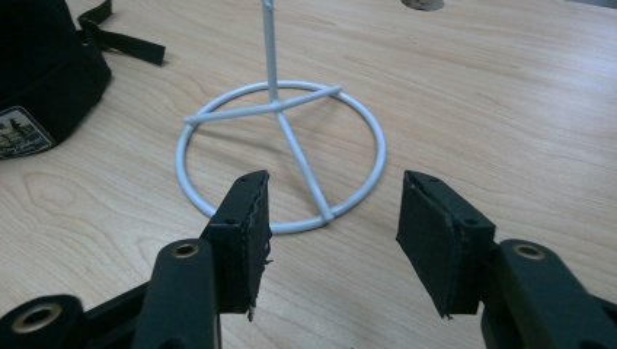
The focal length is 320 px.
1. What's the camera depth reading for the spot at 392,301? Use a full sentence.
The distance between the camera and the spot at 392,301 comes out to 5.8 inches.
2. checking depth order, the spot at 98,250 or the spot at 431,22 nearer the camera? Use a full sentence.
Of the spot at 98,250 and the spot at 431,22, the camera is closer to the spot at 98,250.
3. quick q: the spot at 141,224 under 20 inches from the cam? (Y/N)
Y
